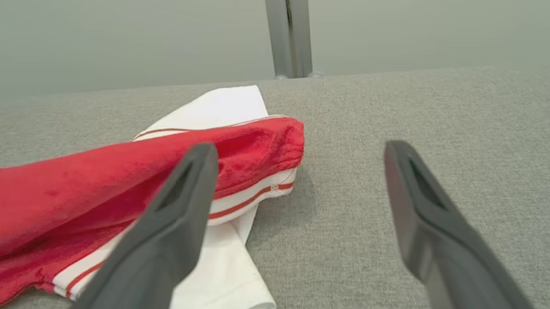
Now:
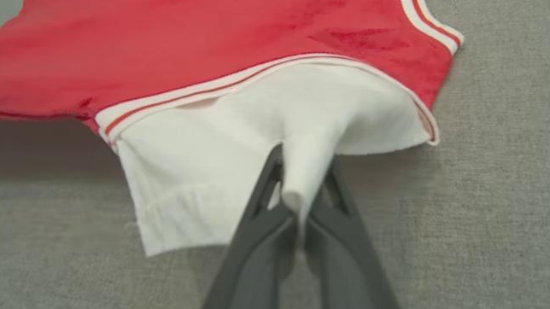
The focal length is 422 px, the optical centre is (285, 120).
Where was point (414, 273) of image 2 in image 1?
out of view
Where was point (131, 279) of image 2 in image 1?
out of view
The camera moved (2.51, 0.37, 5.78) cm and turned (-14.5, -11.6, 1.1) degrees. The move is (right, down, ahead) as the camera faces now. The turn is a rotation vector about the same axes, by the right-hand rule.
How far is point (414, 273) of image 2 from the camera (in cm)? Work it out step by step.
Same point in image 1: out of view, so can't triangulate
Depth ≈ 16.5 cm
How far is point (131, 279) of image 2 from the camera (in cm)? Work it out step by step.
Same point in image 1: out of view, so can't triangulate
Depth ≈ 19.5 cm
